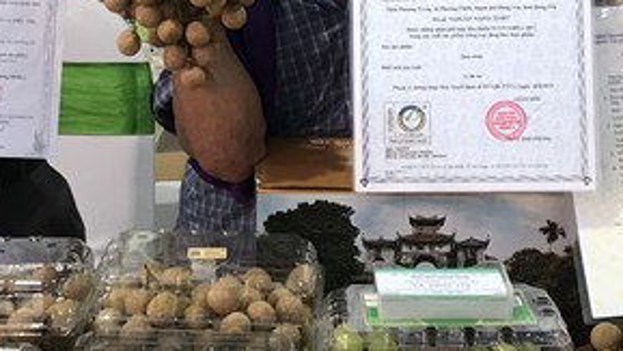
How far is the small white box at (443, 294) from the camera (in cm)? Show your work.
Opposite edges: (374, 298), (514, 292)
Real size ≈ 14.0 cm
Size in pixels = √((514 − 374)² + (298 − 292)²) = 140 px
Focal length ≈ 1130 px
Depth = focal length × real size ÷ size in pixels = 1130 × 14.0 ÷ 140 = 113.0 cm
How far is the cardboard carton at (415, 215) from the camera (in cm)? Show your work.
Opposite edges: (258, 173), (571, 251)
Real size ≈ 40.6 cm
Size in pixels = √((571 − 258)² + (251 − 173)²) = 323 px
Depth = focal length × real size ÷ size in pixels = 1130 × 40.6 ÷ 323 = 142.0 cm
